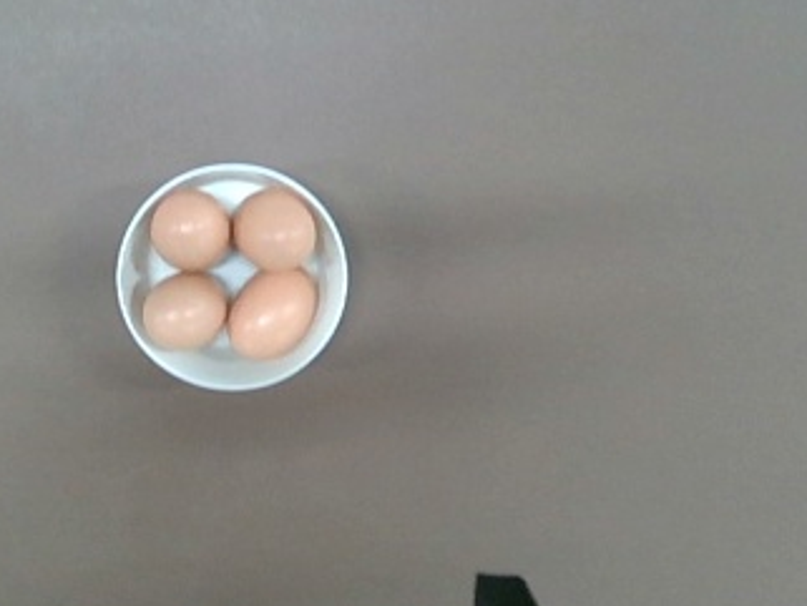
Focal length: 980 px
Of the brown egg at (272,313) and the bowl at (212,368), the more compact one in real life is the brown egg.
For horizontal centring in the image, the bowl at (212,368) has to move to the right.
